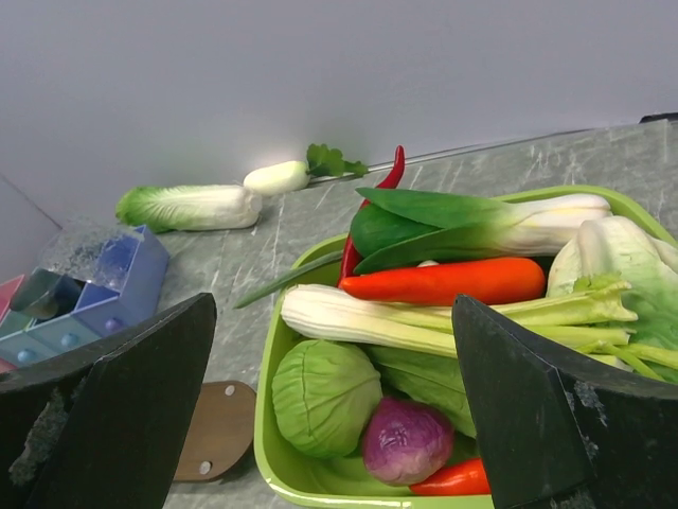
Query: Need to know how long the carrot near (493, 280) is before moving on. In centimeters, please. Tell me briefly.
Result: 16.9 cm end to end.
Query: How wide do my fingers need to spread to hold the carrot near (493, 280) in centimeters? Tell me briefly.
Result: 3.4 cm or so.
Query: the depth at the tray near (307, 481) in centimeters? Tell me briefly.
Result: Its depth is about 34.3 cm.
